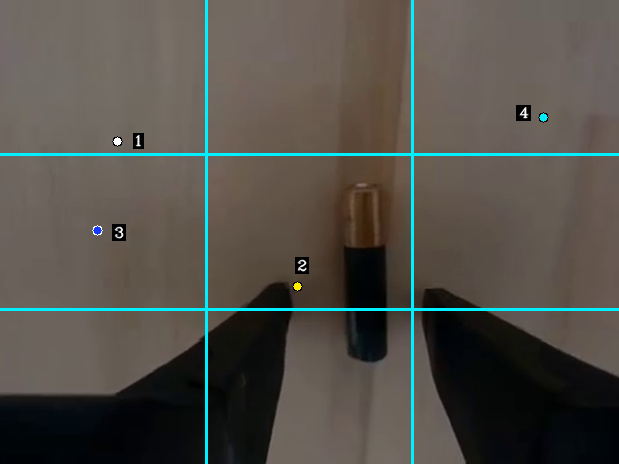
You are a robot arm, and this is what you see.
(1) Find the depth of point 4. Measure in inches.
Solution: Somewhere near 3.7 inches.
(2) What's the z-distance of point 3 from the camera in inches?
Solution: 3.8 inches or so.
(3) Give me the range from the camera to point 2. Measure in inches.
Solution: 4.0 inches, roughly.
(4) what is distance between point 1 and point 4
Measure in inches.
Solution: Close to 3.7 inches.
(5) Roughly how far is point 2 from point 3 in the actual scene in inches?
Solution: ~1.9 inches
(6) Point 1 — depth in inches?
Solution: Somewhere near 3.6 inches.
